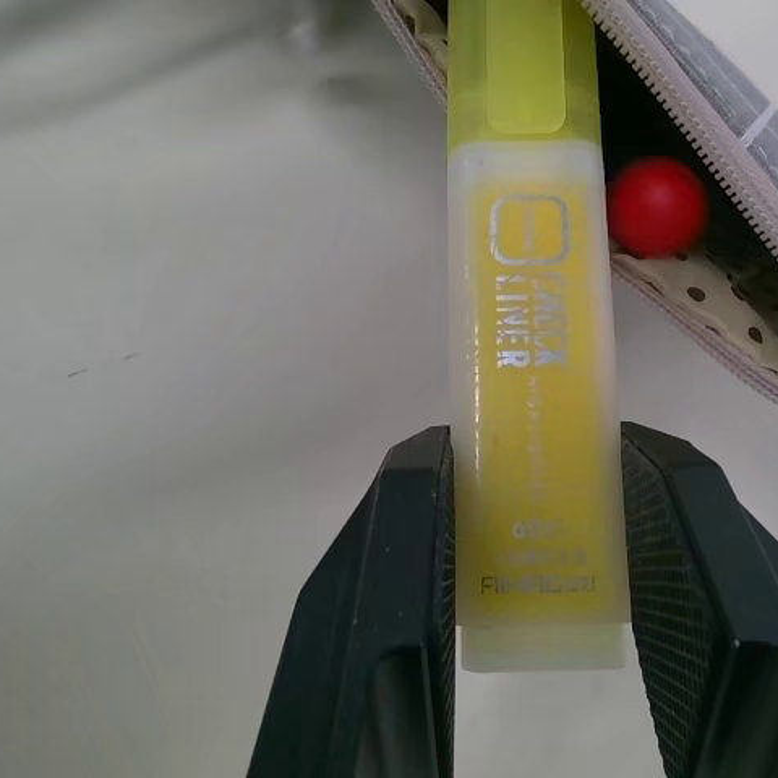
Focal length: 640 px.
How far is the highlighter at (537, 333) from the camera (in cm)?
9.5
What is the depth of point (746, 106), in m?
0.12
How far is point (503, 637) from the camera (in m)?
0.09
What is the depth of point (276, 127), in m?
0.18
